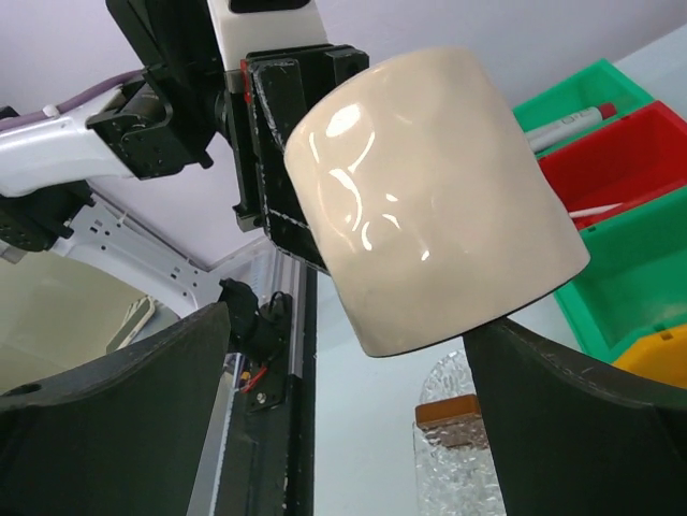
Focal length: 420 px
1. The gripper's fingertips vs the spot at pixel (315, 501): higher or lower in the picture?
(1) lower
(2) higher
(2) higher
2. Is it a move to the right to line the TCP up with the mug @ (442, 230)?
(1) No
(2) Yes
(2) Yes
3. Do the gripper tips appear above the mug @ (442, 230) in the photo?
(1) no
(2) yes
(1) no
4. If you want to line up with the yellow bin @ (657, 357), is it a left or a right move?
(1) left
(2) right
(2) right
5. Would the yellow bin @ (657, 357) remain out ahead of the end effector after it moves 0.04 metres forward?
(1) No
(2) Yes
(2) Yes
